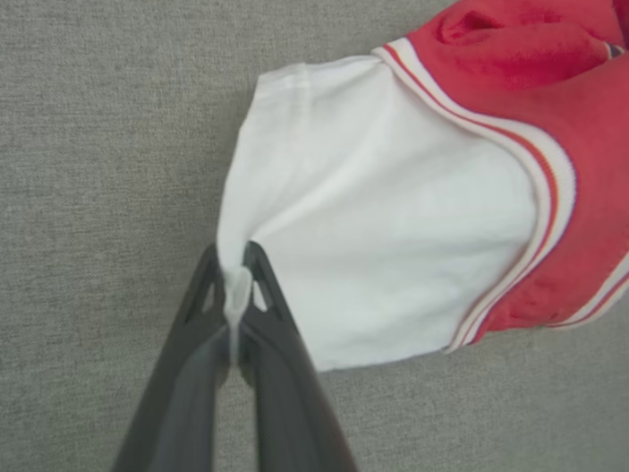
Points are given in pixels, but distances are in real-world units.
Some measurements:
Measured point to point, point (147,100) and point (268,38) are 2.4 inches apart.
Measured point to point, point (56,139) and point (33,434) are 4.1 inches apart.
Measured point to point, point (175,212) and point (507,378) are 6.8 inches apart.
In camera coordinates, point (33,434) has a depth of 5.2 inches.
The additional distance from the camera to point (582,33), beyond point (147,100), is 2.0 inches.
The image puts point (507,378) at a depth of 9.0 inches.
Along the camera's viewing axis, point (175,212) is 6.3 inches out.
